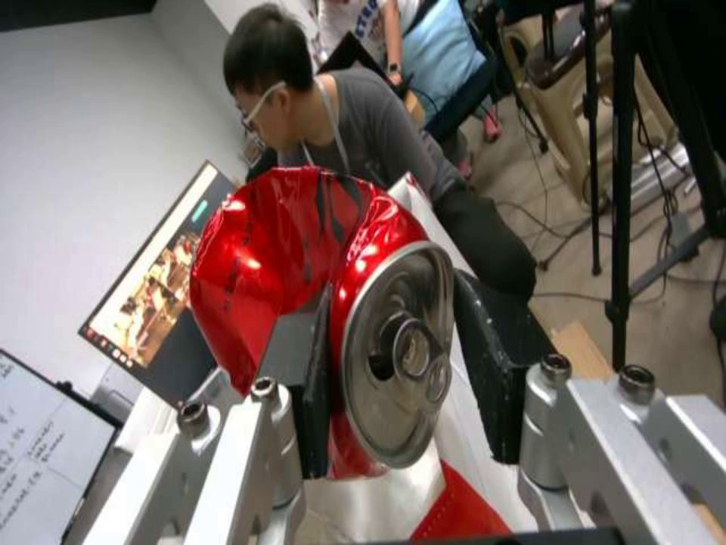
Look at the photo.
Operator: Which is the more distant of the surface at <201, 68> and the surface at <597, 250>?
Robot: the surface at <201, 68>
Operator: Distance from camera to the surface at <100, 182> minus distance to the surface at <110, 389>: what is it? Report lengths in cm.
Robot: 60 centimetres
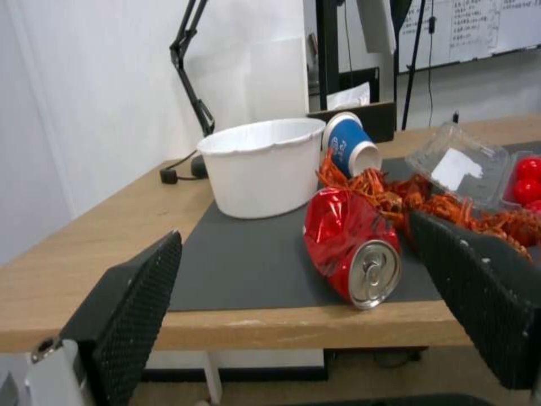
Operator: Which is the more distant of the surface at <261, 143> and the surface at <369, 310>?
Robot: the surface at <261, 143>
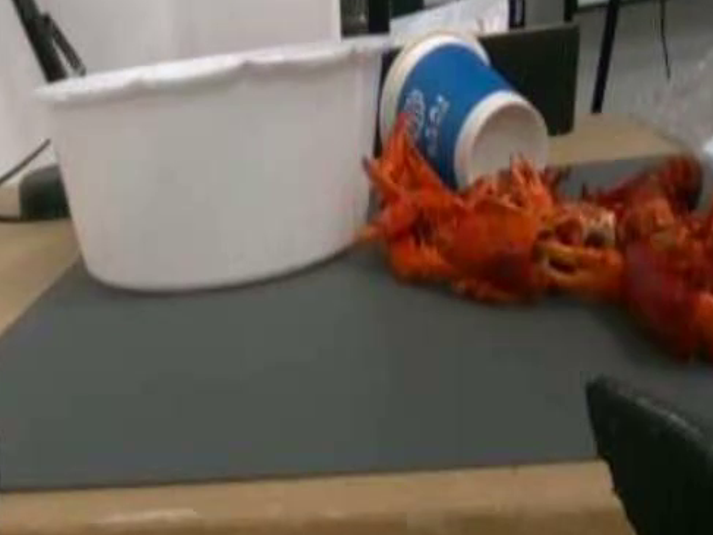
Operator: Which is the more distant of the surface at <78, 513> and the surface at <478, 163>?
Robot: the surface at <478, 163>
